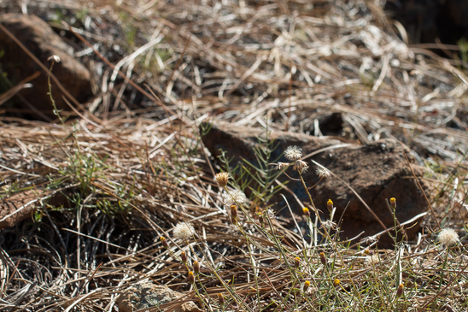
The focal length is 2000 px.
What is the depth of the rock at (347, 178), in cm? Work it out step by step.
Edge pixels: (211, 153), (423, 174)
True size ≈ 17.1 cm
Size in pixels = √((423 - 211)² + (174 - 153)²) = 213 px
Depth = focal length × true size / size in pixels = 2000 × 17.1 / 213 = 160.6 cm
